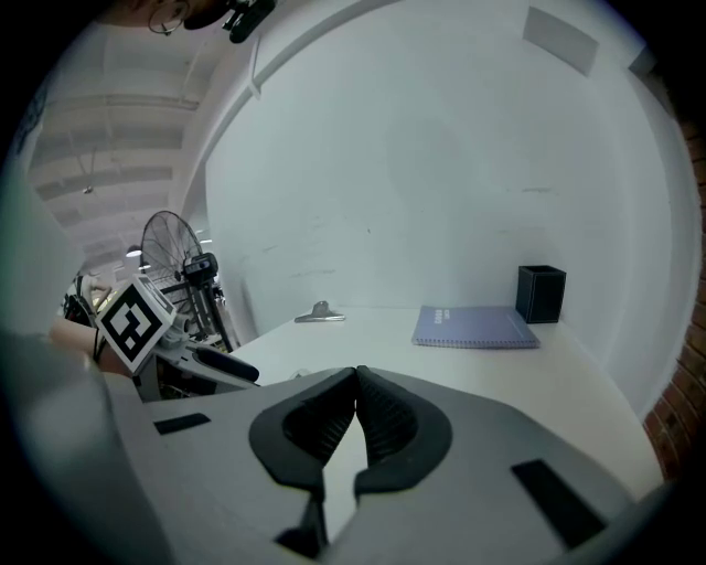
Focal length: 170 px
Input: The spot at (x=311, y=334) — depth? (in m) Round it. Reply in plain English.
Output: Its depth is about 0.47 m.
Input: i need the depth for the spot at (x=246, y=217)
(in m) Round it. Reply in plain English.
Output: Depth: 0.88 m.
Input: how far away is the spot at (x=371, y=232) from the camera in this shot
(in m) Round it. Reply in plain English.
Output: Somewhere near 0.53 m.
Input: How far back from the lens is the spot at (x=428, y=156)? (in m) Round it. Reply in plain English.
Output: It's roughly 0.38 m from the lens.
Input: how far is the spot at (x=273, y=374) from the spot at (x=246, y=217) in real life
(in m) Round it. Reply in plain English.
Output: The distance is about 0.95 m.
